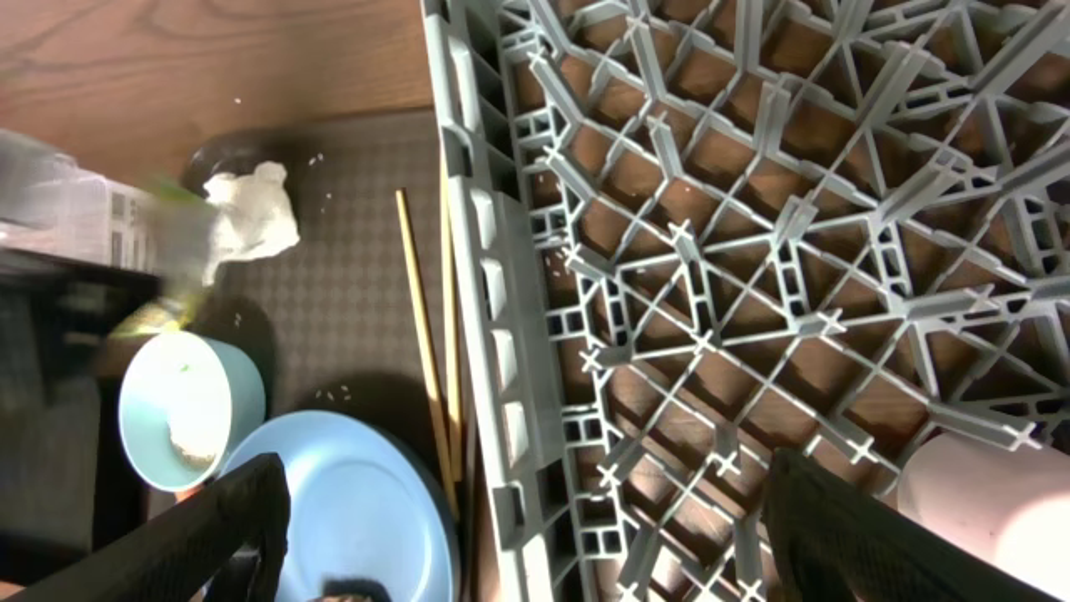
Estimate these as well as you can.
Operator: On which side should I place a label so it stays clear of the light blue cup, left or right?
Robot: right
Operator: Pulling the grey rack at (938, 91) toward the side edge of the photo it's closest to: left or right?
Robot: right
